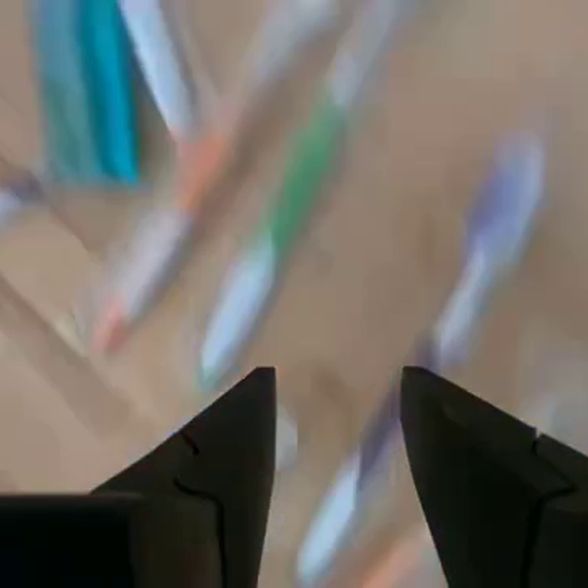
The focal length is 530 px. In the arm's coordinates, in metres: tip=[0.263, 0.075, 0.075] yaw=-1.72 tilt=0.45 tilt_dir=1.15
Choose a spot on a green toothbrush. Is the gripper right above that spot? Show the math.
Green toothbrush: pixel (319, 144)
Going straight down, the gripper lands at: (417, 298)
Gap right in the picture ≈ -0.036 m
Gap up in the picture ≈ 0.051 m
Picture right, in the arm's axes = (cos(yaw), sin(yaw)) = (cos(-1.72), sin(-1.72)) = (-0.149, -0.989)
Picture up, in the arm's axes = (-sin(yaw), cos(yaw)) = (0.989, -0.149)
Move = gap right × picture right + gap up × picture up = -0.036 × (-0.149, -0.989) + 0.051 × (0.989, -0.149) = (0.056, 0.028) m
Target = tip + move = (0.263, 0.075) + (0.056, 0.028) = (0.319, 0.103) m
Length of the move = √(0.056² + 0.028²) = 0.063 m
Lined up (within 0.02 m)? 0.063 ≥ 0.02, so no
